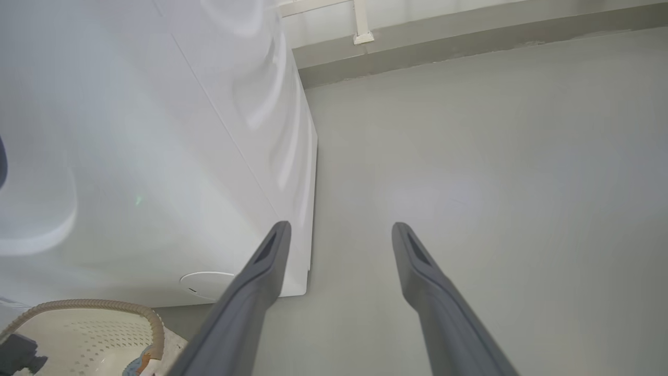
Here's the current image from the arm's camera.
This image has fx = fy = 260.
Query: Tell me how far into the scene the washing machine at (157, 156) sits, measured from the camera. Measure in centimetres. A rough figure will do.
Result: Its depth is about 17 cm.
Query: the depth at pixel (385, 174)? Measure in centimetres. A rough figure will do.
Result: It's 53 cm away.
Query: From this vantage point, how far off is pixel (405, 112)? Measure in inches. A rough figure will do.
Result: The depth is 26 in.
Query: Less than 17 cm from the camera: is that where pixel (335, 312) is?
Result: nope
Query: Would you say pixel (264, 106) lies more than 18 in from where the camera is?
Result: nope
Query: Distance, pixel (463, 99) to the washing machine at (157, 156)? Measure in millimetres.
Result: Best guess: 697 mm.
